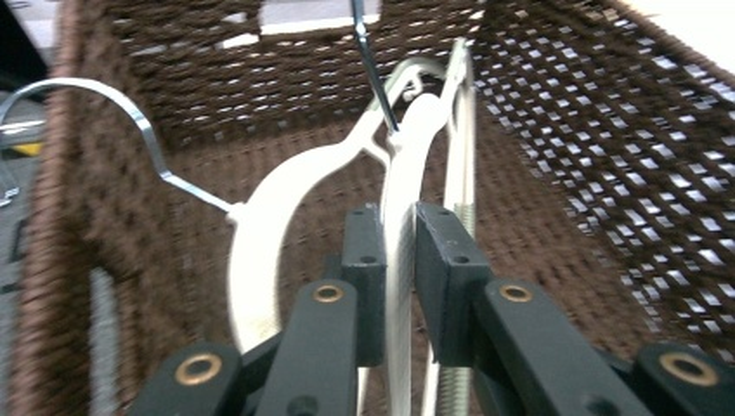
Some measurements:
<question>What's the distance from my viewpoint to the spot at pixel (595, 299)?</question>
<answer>8.9 inches.</answer>
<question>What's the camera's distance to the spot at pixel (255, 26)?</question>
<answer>9.1 inches.</answer>
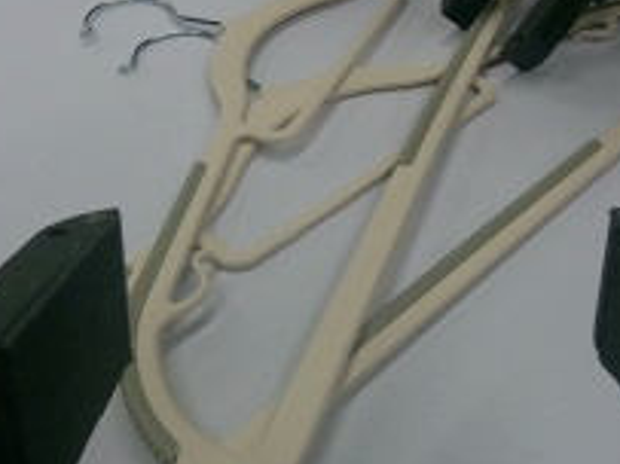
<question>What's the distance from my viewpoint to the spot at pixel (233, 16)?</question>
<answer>14.1 inches.</answer>
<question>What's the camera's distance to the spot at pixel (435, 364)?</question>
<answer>8.3 inches.</answer>
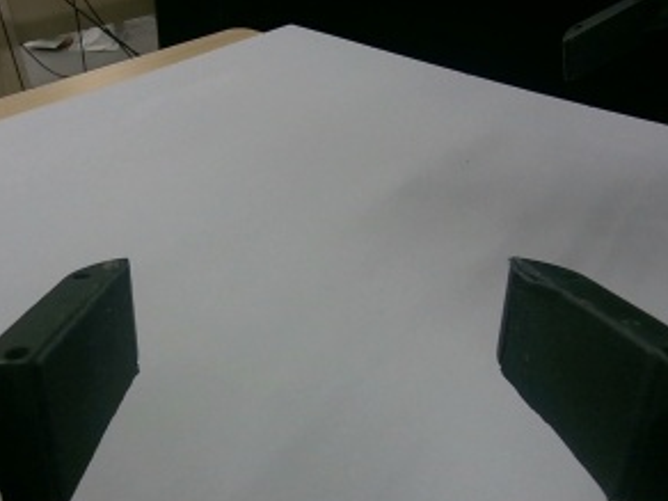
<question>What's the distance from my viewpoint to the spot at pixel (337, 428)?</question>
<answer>8.7 inches.</answer>
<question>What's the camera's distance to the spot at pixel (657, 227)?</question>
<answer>14.3 inches.</answer>
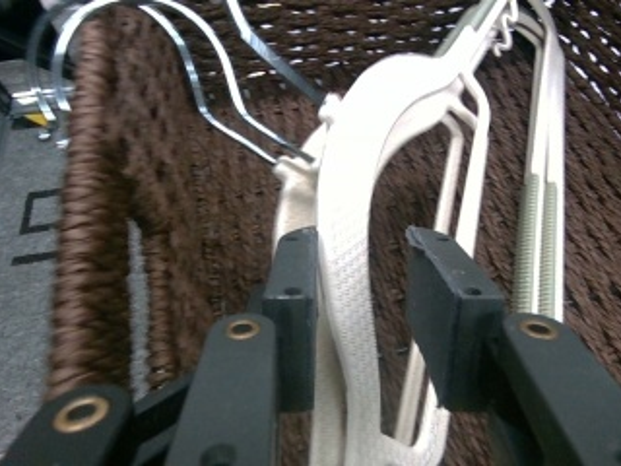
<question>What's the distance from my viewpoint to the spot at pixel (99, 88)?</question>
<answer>4.3 inches.</answer>
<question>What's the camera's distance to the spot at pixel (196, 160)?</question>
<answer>9.5 inches.</answer>
